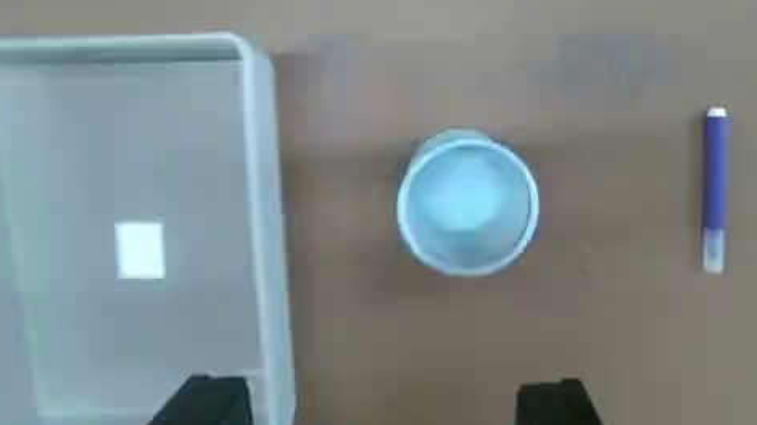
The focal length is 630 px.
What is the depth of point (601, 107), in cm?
48.5
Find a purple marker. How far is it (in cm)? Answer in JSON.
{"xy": [714, 189], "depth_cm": 49.1}
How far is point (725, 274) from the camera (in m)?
0.515
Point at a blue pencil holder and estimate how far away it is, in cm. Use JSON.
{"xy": [466, 205], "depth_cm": 49.2}
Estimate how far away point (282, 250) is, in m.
0.493
